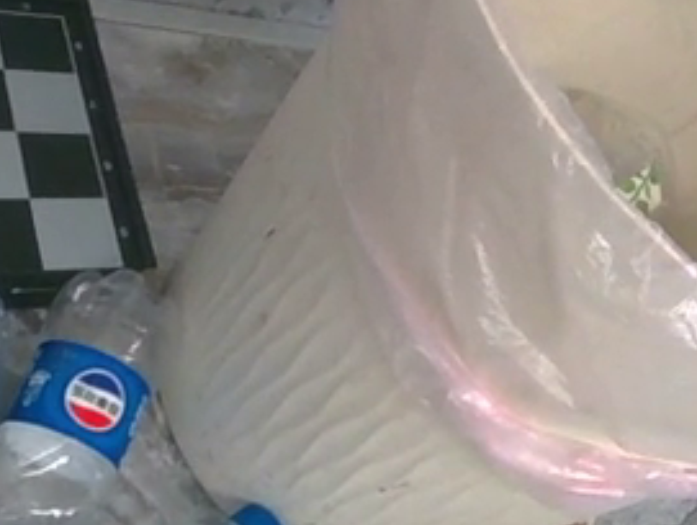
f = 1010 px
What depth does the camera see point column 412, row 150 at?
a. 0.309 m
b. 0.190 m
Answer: a
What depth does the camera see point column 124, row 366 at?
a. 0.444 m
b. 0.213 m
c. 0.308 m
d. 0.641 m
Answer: a
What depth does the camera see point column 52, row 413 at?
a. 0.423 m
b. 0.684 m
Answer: a
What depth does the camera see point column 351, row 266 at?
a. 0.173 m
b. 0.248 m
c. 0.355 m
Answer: c
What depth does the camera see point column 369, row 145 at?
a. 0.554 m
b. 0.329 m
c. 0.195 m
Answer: b
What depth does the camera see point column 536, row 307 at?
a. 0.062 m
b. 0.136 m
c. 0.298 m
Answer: c
